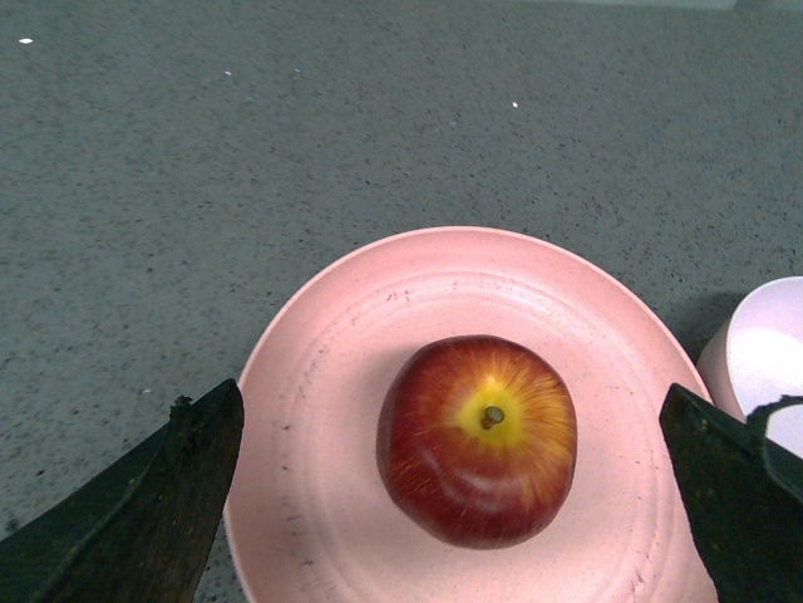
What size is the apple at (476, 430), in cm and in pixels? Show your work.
Actual span ≈ 7.5 cm
Endpoints: (476, 334), (476, 548)
Span in the image = 548 − 334 = 214 px
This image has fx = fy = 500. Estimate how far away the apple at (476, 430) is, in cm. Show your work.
Distance = focal length × actual span ÷ span in the image = 500 × 7.5 ÷ 214 = 17.5 cm
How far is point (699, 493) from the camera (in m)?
0.089
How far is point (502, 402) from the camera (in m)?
0.176
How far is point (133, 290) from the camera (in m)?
0.264
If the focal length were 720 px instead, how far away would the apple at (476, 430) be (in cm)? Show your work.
Distance = focal length × actual span ÷ span in the image = 720 × 7.5 ÷ 214 = 25.2 cm
